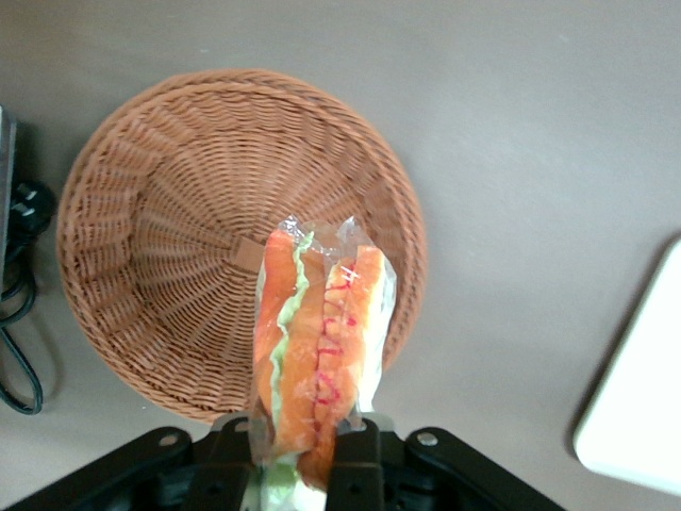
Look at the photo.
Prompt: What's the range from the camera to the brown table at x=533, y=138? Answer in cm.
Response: 36.4

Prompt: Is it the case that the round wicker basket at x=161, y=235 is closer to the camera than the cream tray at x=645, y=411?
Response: Yep.

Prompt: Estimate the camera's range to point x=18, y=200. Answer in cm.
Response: 33.7

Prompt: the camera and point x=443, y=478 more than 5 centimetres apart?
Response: Yep.

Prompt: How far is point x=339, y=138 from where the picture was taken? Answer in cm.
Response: 31.8

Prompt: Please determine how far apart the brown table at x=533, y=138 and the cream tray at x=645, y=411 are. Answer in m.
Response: 0.306

